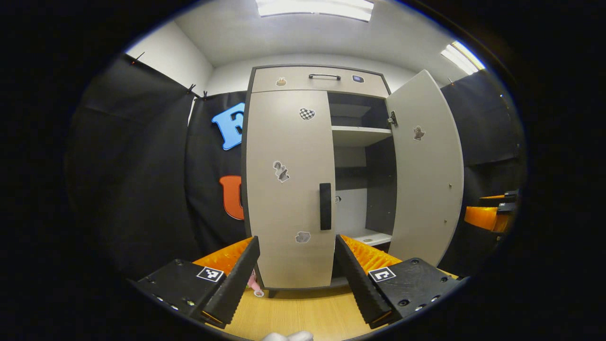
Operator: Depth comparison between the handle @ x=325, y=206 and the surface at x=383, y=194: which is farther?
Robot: The surface at x=383, y=194 is the farther one.
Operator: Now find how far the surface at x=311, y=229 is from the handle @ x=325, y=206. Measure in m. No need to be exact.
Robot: Estimated: 0.09 metres.
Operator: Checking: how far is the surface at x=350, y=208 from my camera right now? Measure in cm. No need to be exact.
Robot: Roughly 71 centimetres.
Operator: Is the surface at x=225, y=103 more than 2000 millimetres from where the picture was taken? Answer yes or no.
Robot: no
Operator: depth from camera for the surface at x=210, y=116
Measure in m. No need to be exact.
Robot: I'd say 0.82 metres.
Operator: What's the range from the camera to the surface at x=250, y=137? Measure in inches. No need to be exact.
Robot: 16 inches from the camera.
